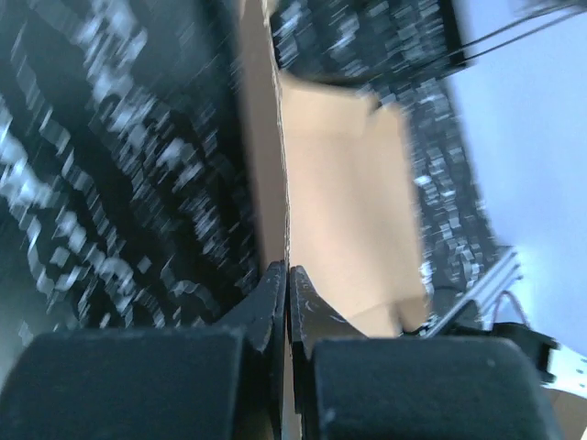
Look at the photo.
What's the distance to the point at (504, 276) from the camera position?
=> Maybe 754 millimetres.
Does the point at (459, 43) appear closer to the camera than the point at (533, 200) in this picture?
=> Yes.
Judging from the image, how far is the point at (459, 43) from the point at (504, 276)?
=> I get 476 millimetres.
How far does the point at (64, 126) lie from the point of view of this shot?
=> The camera is 303 millimetres from the point at (64, 126).
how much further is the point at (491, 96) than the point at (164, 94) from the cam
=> Roughly 348 millimetres.
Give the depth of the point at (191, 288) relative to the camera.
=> Somewhere near 360 millimetres.
